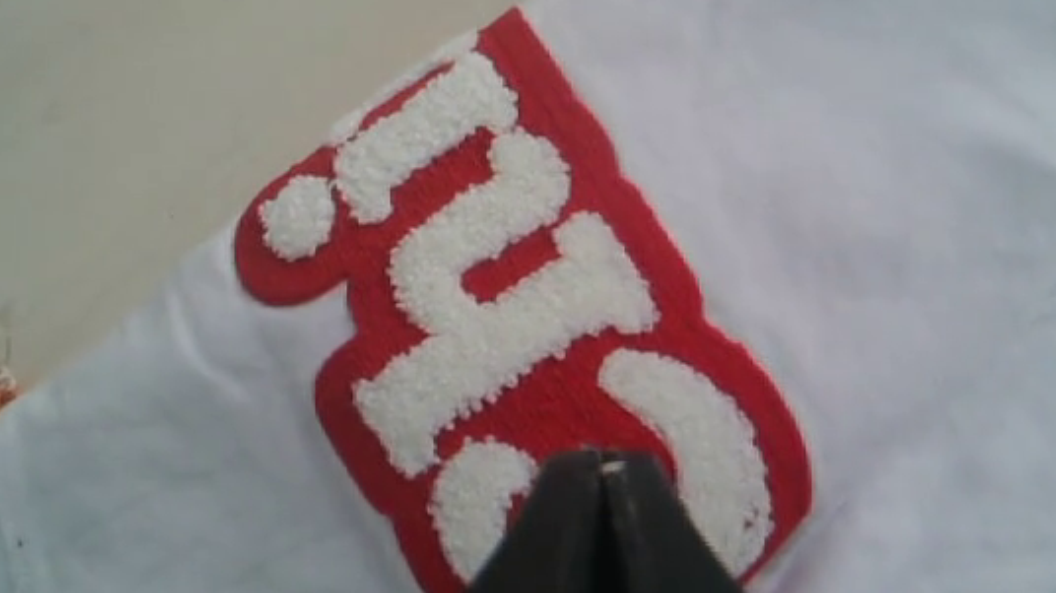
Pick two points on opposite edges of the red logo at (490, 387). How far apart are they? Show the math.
Physical span ≈ 8.5 cm
Opposite edges: (354, 479), (685, 258)
Span in the image = √((685 − 354)² + (479 − 258)²) = 398 px
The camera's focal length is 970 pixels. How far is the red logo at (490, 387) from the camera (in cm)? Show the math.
Distance = focal length × physical span / span in the image = 970 × 8.5 / 398 = 20.7 cm
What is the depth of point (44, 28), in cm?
29.0
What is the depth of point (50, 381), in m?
0.26
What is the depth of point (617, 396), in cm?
19.9
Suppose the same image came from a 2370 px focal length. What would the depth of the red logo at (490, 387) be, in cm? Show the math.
Distance = focal length × physical span / span in the image = 2370 × 8.5 / 398 = 50.6 cm
